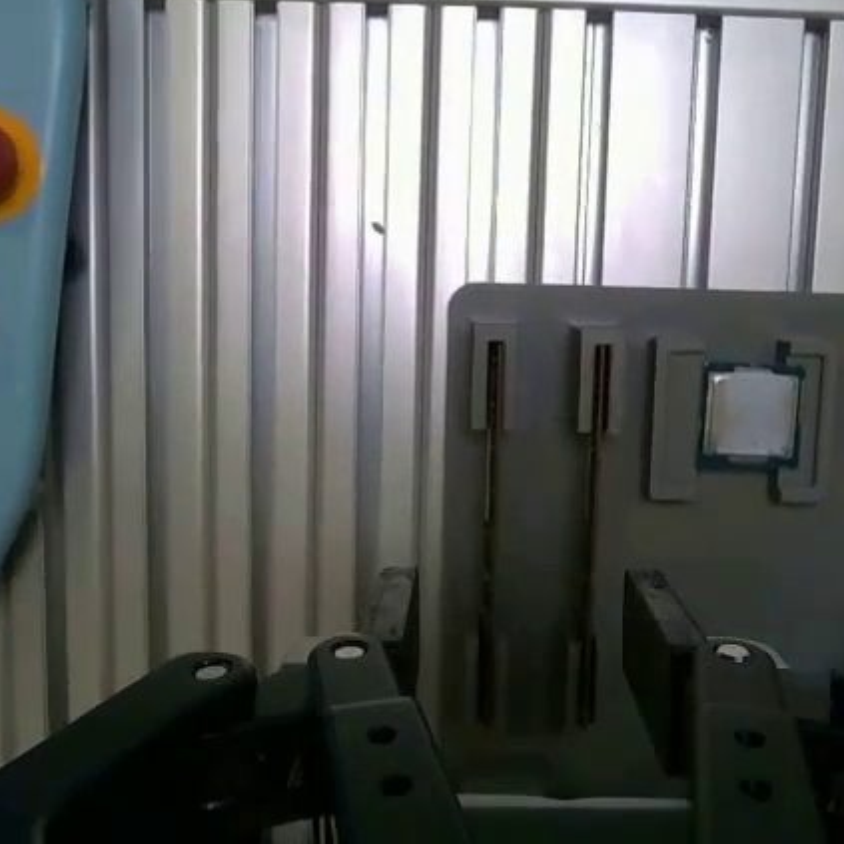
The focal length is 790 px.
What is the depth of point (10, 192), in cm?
25.1
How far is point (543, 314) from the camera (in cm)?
28.3
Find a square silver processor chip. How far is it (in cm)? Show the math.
Location: (749, 416)
Opposite edges: (704, 409), (795, 417)
Span in the image = √((795 - 704)² + (417 - 409)²) = 91 px
Actual span ≈ 3.3 cm
Depth = focal length · actual span / span in the image = 790 · 3.3 / 91 = 28.6 cm
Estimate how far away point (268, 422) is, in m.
0.295
